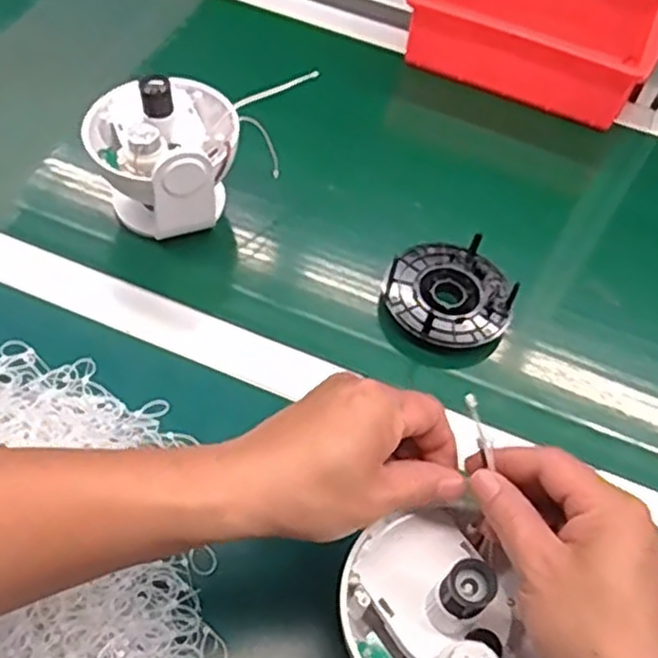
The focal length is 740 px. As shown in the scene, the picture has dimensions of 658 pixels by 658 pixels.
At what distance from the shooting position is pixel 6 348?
524mm

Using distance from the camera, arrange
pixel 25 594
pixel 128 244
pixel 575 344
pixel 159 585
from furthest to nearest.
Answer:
pixel 575 344
pixel 128 244
pixel 159 585
pixel 25 594

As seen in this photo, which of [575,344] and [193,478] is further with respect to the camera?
[575,344]

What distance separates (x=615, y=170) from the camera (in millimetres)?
826

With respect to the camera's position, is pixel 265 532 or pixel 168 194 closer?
pixel 265 532

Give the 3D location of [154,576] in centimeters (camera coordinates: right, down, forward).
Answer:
(-10.6, 15.0, 43.5)

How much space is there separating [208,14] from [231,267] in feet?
1.106

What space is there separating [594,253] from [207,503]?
27.69 inches

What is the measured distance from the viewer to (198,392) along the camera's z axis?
0.533 meters

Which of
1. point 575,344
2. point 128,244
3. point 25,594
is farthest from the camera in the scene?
point 575,344

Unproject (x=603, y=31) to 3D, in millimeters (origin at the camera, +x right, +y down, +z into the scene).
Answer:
(298, -322, 823)

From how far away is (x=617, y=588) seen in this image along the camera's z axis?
309 millimetres

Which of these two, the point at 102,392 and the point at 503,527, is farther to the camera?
the point at 102,392

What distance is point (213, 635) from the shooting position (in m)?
0.424

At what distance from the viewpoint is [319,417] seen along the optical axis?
0.352 m

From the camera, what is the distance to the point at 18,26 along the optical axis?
0.752 meters

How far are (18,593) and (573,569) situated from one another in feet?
0.816

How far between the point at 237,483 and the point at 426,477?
103 millimetres

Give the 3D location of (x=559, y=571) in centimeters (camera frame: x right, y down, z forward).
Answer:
(10.2, 10.7, 32.2)

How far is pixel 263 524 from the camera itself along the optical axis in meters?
0.335

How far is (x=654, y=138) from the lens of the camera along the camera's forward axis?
2.608 feet

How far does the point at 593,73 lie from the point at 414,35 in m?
0.177

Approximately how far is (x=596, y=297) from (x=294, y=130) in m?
0.420
